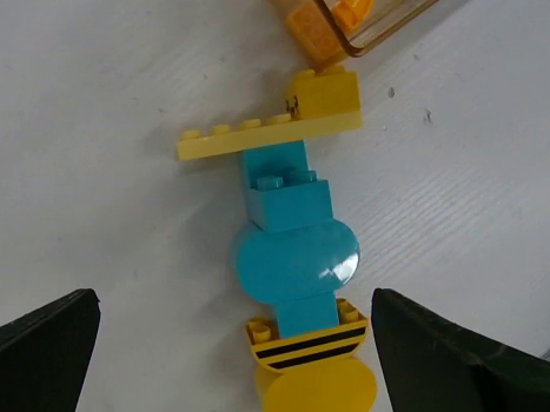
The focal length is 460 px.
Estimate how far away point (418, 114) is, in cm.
27.0
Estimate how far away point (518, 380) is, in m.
0.07
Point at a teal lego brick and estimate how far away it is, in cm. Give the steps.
Position in the image: (312, 313)
Opposite edges: (277, 321), (336, 308)
Span in the image = sqrt((336 - 277)**2 + (321 - 308)**2) = 60 px
Real span ~ 3.1 cm
Distance = focal length * real span / span in the image = 460 * 3.1 / 60 = 23.8 cm
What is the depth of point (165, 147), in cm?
25.4
